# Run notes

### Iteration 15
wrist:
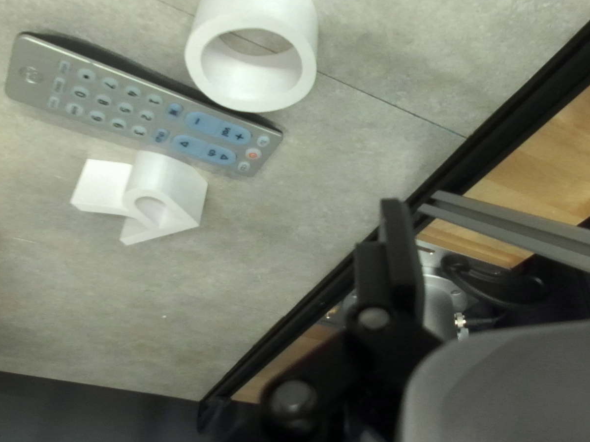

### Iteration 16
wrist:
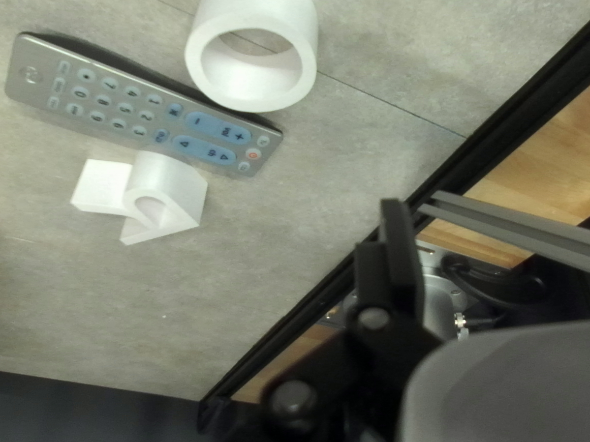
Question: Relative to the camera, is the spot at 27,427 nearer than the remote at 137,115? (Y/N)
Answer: N

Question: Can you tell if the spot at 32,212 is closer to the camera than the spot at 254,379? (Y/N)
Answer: Y

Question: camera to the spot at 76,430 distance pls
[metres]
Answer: Its depth is about 0.840 m.

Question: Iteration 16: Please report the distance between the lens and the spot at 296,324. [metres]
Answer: 0.562 m, roughly.

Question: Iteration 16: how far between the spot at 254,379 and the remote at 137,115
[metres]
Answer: Approximately 0.479 m.

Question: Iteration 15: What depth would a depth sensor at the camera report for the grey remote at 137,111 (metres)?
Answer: 0.325 m.

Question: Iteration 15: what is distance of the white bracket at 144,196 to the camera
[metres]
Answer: It's roughly 0.376 m from the lens.

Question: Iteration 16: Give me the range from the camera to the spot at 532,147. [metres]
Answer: The camera is 0.363 m from the spot at 532,147.

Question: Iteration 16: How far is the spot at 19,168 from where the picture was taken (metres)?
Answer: That's 0.412 m.

